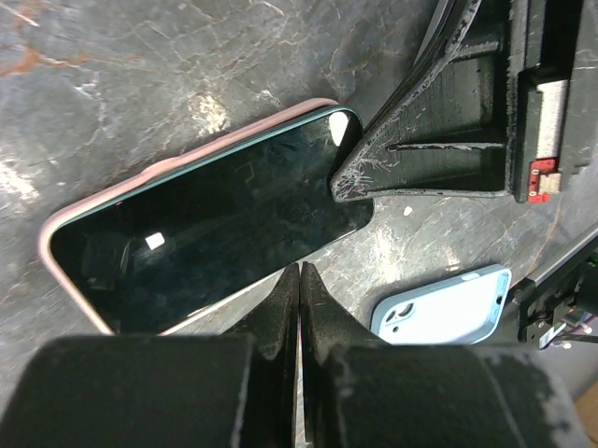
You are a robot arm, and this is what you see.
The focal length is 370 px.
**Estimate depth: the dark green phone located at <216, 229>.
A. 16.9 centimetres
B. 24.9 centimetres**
A.

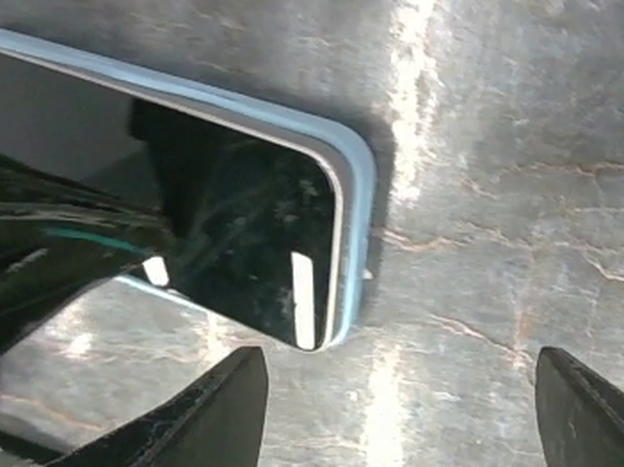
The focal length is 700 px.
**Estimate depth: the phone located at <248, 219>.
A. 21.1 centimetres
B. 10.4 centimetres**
A.

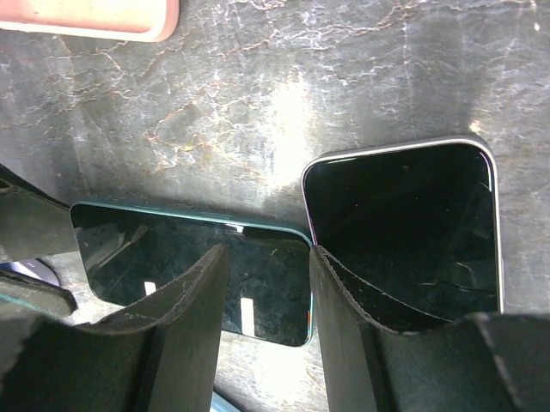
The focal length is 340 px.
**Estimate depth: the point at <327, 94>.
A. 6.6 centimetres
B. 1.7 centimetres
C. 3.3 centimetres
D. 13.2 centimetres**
D.

